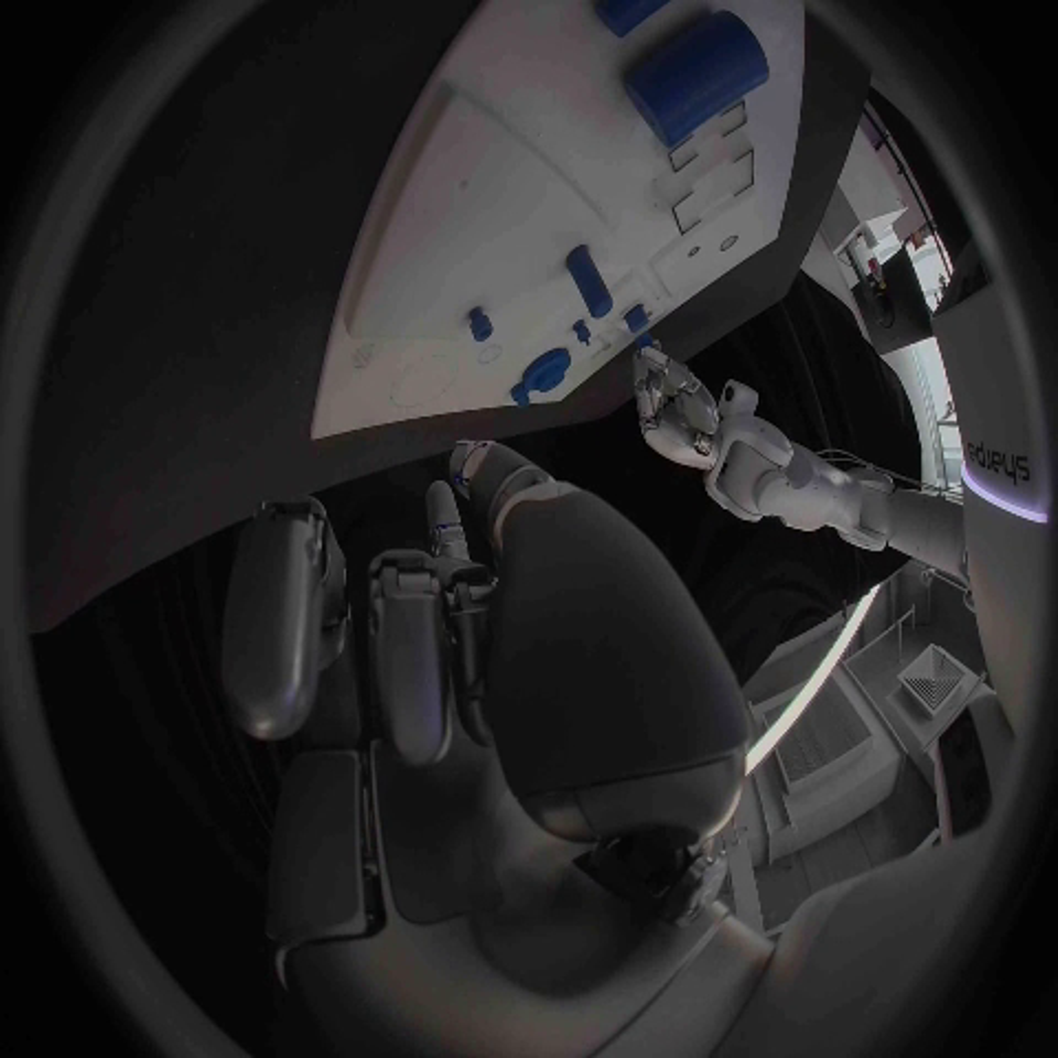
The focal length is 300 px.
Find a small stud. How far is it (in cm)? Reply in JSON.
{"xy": [479, 325], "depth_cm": 16.0}
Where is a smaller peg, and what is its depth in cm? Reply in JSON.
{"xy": [589, 276], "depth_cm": 15.1}
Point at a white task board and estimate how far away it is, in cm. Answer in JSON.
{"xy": [554, 201], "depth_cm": 11.1}
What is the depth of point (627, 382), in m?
0.59
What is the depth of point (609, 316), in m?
0.27
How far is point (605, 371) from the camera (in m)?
0.46
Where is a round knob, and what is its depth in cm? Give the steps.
Position in the image: (543, 369)
Edge pixels: (516, 402), (568, 350)
Apparent size = √((568 - 516)² + (402 - 350)²) = 74 px
Physical size ≈ 7.7 cm
Distance from the camera = focal length × physical size / apparent size = 300 × 7.7 / 74 = 31.2 cm
